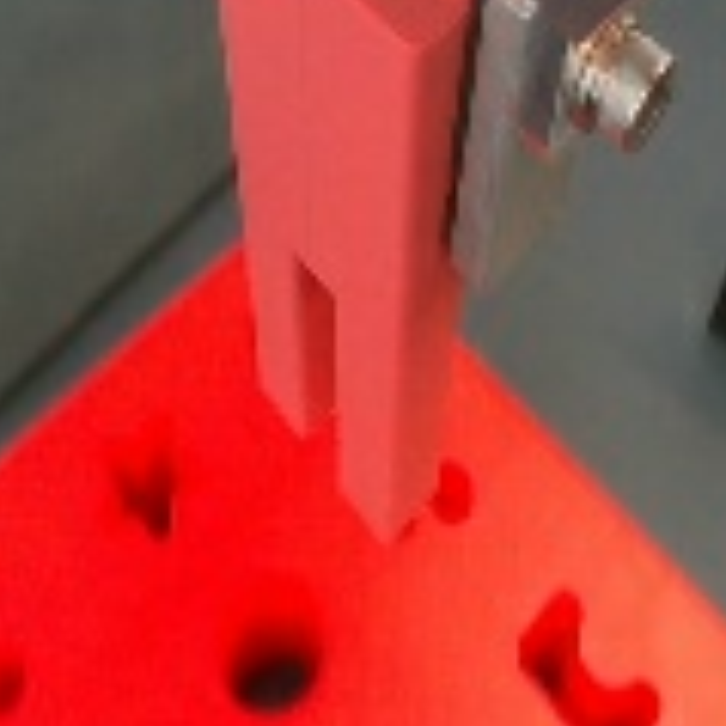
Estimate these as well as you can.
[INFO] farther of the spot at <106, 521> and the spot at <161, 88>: The spot at <161, 88>.
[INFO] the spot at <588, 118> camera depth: 4.3 in.
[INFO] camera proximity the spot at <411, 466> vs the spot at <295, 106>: The spot at <295, 106>.
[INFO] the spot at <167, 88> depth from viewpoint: 17.5 in.
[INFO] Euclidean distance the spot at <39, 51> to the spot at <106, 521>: 6.8 in.
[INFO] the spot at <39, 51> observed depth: 16.2 in.
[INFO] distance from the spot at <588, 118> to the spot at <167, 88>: 14.4 in.
